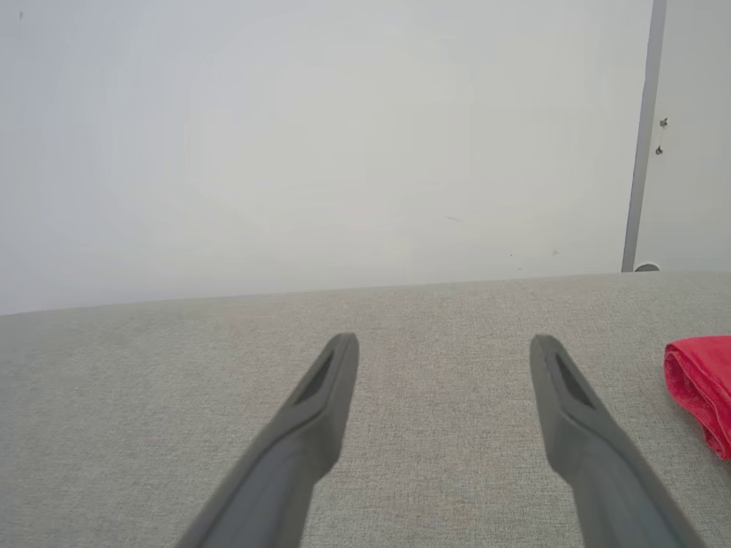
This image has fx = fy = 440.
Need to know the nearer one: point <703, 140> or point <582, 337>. Point <582, 337>
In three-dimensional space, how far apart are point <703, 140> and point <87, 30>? 82.8 centimeters
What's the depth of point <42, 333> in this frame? 53.8 centimeters
